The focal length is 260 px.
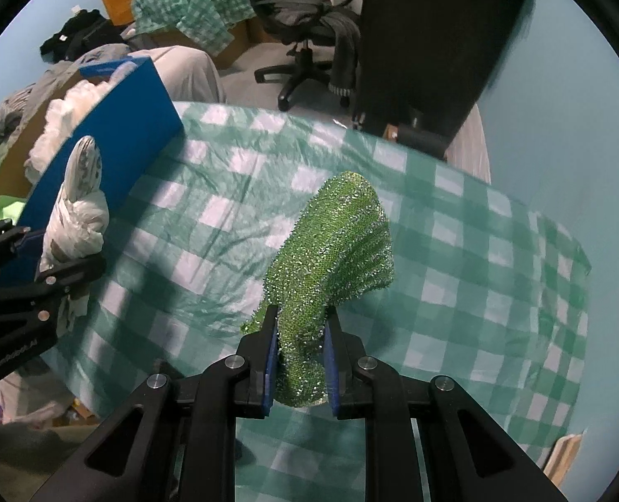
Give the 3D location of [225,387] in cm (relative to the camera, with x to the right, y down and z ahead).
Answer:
(-2.4, 3.9, 6.3)

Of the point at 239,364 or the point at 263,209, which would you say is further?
the point at 263,209

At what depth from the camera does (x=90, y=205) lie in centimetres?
11.6

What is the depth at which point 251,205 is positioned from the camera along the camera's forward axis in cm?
22.0

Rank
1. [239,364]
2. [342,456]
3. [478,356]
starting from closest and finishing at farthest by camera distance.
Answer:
[239,364]
[342,456]
[478,356]

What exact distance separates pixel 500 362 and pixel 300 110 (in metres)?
1.315

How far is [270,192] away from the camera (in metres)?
0.224

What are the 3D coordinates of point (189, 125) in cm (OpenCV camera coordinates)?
(-14.1, -15.0, 25.4)

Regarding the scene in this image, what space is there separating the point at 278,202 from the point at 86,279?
16.6 cm

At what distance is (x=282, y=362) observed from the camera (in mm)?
102

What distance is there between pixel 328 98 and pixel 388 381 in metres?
1.426

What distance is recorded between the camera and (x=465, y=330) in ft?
0.602

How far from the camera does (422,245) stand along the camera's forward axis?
0.686ft

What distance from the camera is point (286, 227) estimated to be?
8.40 inches

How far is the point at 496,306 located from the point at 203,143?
340 millimetres

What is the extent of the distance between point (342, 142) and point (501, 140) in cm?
62.2

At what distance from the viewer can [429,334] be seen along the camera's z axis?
184mm

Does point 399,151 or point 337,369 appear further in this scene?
point 399,151

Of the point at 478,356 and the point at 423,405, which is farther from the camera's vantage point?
the point at 478,356

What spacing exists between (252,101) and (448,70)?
1.004 meters

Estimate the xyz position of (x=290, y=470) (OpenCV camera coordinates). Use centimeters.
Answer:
(-1.3, 17.5, 14.7)

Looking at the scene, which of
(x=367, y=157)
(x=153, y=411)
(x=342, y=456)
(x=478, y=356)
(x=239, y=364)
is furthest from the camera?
(x=367, y=157)

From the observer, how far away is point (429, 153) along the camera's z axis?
91.8cm
